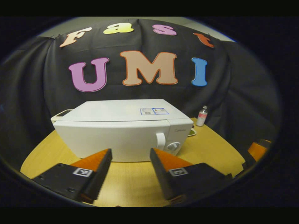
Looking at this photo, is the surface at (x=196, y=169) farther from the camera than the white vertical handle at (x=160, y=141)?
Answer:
nope
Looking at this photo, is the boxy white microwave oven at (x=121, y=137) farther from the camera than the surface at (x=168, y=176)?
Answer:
yep
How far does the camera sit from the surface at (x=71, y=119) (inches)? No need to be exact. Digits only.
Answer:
9
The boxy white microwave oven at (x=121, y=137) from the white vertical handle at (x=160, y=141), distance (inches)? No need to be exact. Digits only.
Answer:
4
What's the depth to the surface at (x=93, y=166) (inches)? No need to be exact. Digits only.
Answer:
3
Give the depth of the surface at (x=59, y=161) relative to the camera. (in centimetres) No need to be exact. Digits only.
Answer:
25
